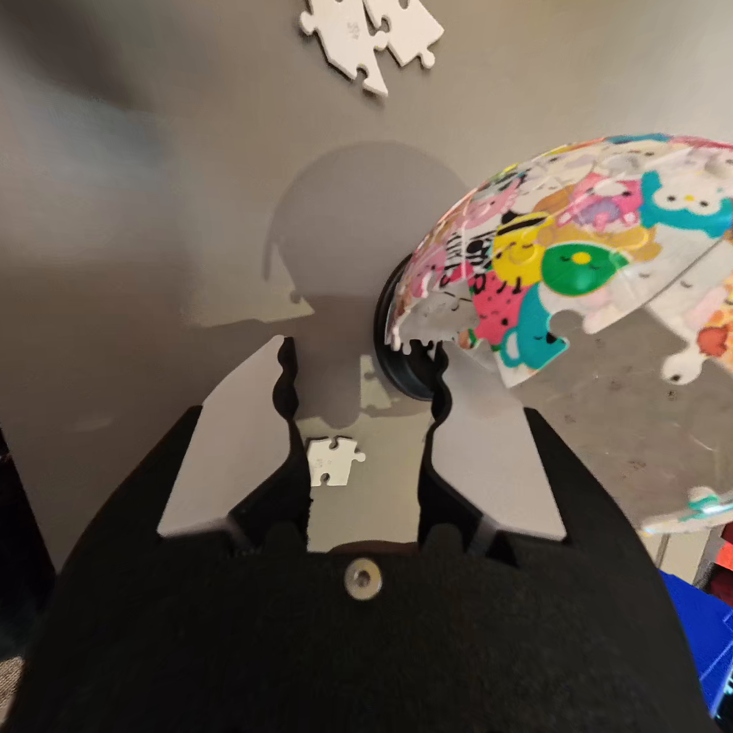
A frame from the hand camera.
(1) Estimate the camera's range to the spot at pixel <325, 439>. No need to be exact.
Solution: About 16 centimetres.
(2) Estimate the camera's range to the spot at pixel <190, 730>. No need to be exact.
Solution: About 4 centimetres.
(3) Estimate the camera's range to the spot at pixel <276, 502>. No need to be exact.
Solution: About 7 centimetres.
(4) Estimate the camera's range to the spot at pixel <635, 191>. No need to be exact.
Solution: About 6 centimetres.
